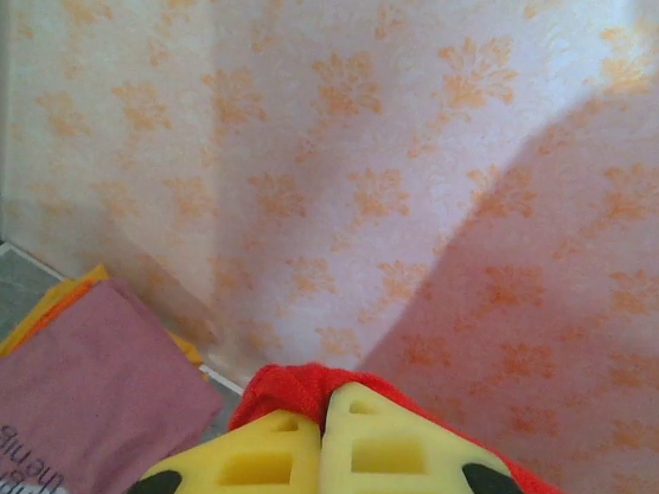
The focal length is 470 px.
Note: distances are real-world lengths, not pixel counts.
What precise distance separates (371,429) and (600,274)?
36.7 cm

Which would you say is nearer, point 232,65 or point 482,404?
point 232,65

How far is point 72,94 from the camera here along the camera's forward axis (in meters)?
0.416

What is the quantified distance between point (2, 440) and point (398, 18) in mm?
454

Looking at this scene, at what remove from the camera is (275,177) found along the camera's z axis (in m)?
0.409

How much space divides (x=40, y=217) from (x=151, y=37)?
294 millimetres

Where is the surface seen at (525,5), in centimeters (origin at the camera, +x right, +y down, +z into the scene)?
(11.8, -14.6, 28.1)

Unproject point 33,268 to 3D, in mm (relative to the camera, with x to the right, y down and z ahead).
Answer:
(-365, 26, 561)

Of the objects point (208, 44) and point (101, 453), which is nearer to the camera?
point (208, 44)

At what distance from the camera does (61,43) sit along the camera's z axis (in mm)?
388

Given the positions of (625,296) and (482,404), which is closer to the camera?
(625,296)

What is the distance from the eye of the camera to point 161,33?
14.05 inches

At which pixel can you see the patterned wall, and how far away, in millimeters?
(334, 133), 367 millimeters

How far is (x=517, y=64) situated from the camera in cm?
30.2

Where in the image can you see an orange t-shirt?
(56, 301)

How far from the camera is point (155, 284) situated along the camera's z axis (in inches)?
21.55

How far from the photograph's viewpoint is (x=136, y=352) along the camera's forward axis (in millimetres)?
443

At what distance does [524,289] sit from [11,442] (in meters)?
0.455

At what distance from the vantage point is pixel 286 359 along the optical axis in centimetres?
55.8
